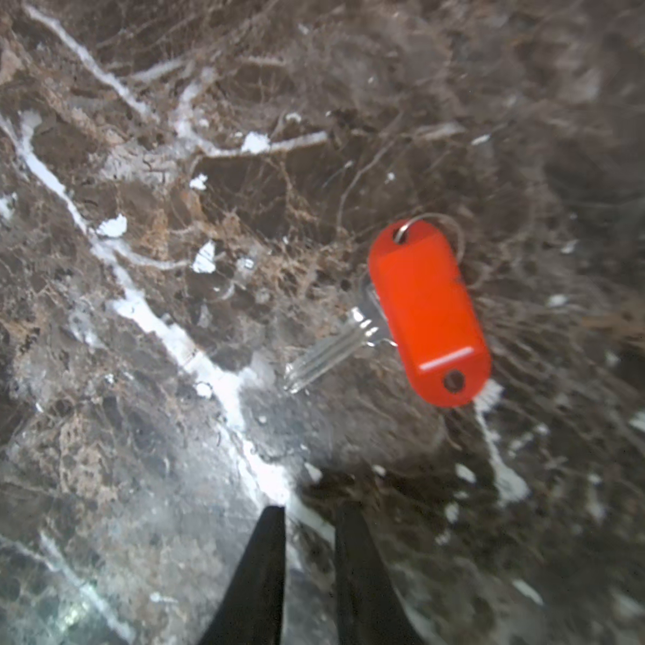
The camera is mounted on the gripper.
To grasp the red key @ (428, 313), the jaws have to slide right.
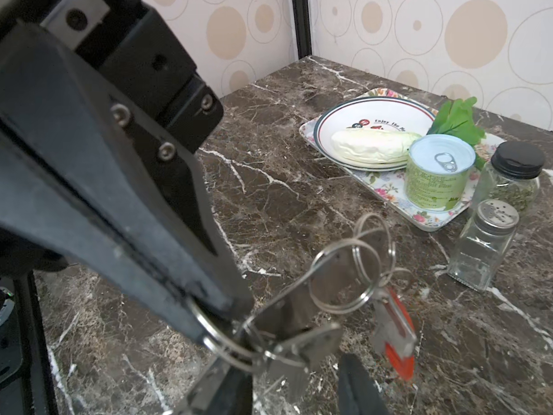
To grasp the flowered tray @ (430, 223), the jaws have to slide right.
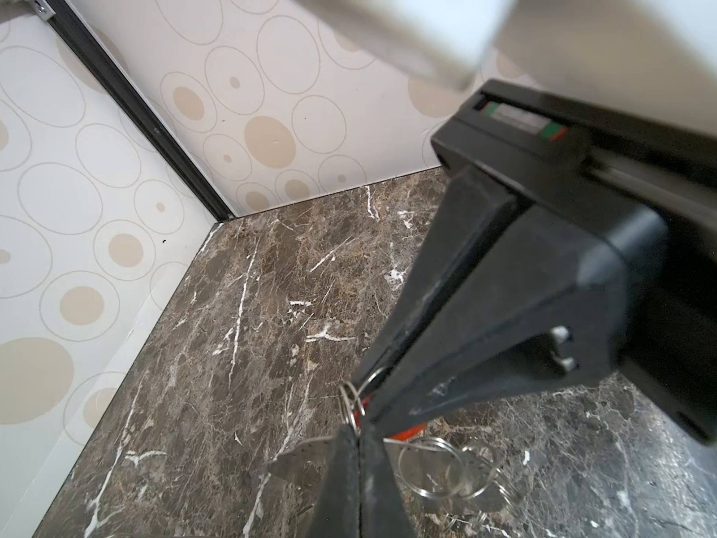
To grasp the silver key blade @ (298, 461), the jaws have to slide left.
